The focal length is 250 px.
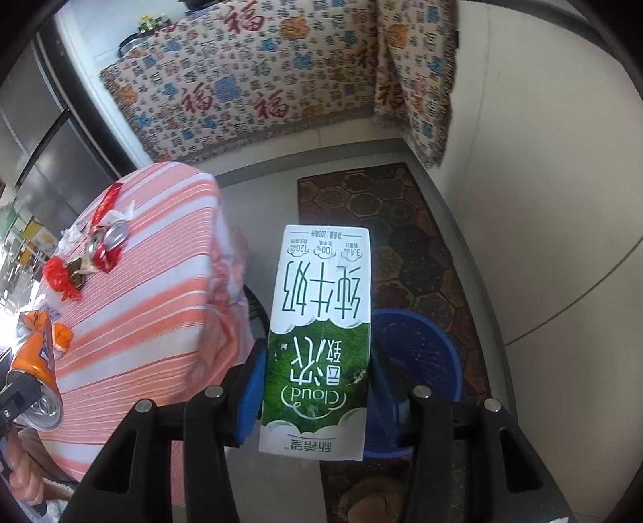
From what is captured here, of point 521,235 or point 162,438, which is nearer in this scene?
point 162,438

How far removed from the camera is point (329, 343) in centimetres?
10.4

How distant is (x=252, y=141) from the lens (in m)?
0.82

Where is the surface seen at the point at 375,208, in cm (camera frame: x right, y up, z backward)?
(20.3, 24.0, -83.3)

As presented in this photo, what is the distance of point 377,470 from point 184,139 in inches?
48.67

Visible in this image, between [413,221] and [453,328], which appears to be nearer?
[453,328]

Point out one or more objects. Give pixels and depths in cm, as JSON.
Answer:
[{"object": "dark hexagon-pattern mat", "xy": [386, 225], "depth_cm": 79.0}, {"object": "blue bin", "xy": [422, 346], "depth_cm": 43.6}]

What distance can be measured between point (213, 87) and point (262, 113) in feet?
0.67

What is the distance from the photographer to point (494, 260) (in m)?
0.47

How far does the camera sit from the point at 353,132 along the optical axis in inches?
33.20

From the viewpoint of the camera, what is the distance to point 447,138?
0.54 meters

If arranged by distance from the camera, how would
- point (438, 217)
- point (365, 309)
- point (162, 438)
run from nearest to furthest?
point (162, 438)
point (365, 309)
point (438, 217)

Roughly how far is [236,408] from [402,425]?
53mm

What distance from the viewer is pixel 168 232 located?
28.4 centimetres

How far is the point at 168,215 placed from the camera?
30.4 centimetres

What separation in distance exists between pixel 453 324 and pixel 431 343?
0.873ft

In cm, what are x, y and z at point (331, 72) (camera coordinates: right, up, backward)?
(4.4, 66.9, -60.6)

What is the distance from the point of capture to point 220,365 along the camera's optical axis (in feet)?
1.01
